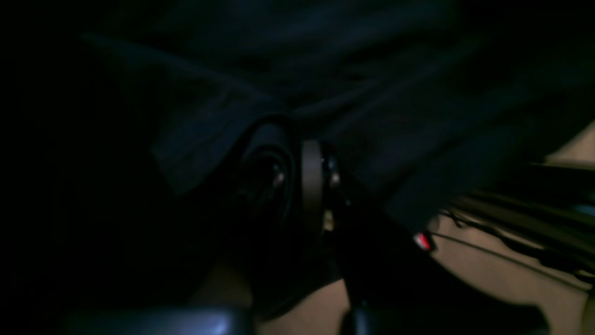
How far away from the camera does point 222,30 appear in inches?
5.81

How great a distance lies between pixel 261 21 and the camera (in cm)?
14.7
